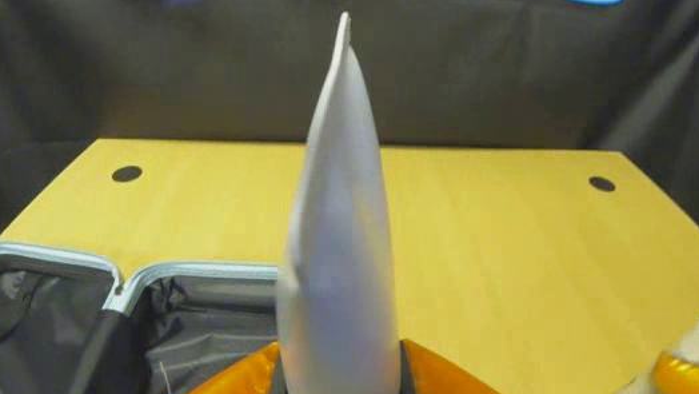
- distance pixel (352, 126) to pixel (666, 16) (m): 0.897
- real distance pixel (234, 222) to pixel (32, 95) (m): 0.515
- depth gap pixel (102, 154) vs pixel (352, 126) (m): 0.605
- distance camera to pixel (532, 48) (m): 0.644
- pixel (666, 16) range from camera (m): 0.600
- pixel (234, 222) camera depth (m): 0.552
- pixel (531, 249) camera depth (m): 0.522
